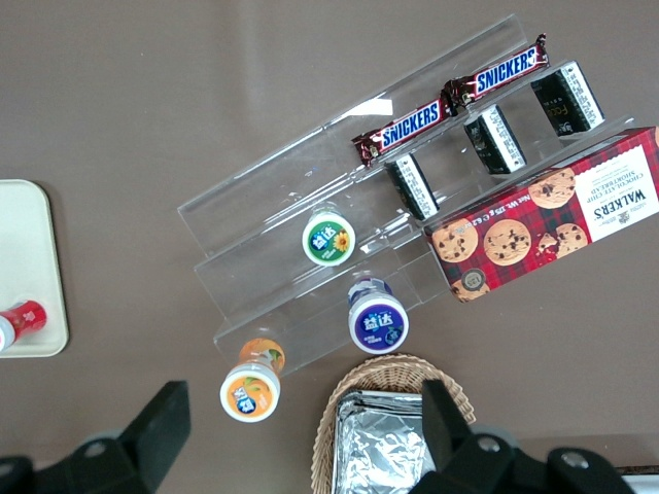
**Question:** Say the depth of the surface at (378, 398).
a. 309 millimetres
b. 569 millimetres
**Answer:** b. 569 millimetres

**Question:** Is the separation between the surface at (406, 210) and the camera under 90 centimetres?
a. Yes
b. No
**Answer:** a. Yes

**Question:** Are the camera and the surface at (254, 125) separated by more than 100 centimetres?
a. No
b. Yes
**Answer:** a. No

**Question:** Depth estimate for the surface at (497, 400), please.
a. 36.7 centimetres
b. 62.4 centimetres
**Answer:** b. 62.4 centimetres

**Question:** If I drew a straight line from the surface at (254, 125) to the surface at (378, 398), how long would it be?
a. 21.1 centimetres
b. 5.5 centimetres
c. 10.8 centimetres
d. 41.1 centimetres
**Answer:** d. 41.1 centimetres

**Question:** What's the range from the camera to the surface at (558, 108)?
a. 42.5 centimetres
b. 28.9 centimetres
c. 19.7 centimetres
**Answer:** a. 42.5 centimetres

